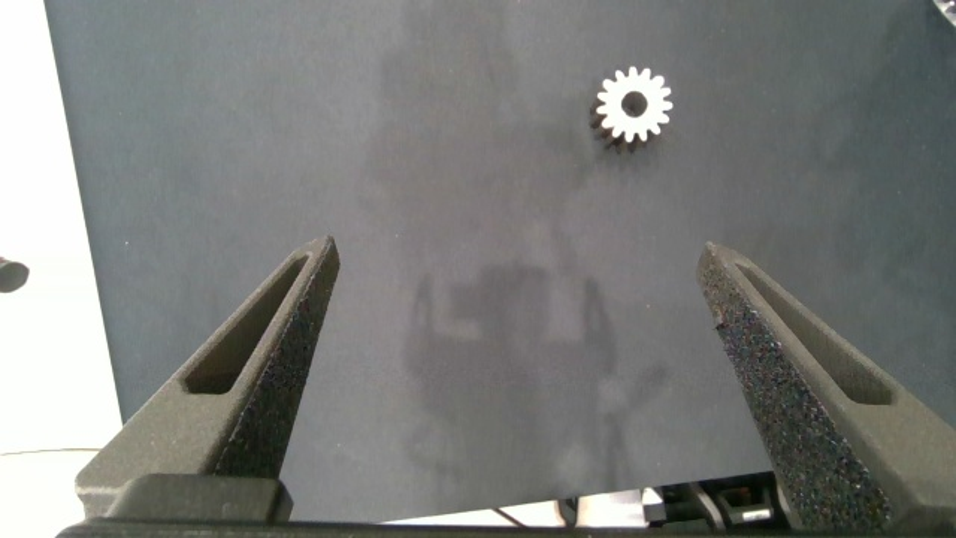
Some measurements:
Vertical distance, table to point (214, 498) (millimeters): 248
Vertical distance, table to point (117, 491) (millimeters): 248
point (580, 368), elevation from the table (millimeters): 0
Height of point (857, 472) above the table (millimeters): 234
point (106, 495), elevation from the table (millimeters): 247
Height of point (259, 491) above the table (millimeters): 246
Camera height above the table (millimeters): 306
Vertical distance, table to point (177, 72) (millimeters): 0
